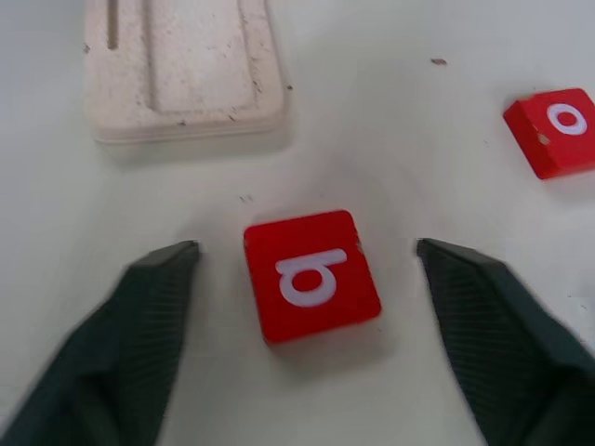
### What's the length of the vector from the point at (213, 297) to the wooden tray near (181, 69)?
2.8 inches

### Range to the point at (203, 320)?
3.8 inches

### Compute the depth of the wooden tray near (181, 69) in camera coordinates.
4.6 inches

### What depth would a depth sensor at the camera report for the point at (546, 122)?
5.0 inches

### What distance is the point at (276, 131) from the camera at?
4.7 inches

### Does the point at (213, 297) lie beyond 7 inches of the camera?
Nope

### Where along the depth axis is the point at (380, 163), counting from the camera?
4.8 inches

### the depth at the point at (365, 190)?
4.6 inches

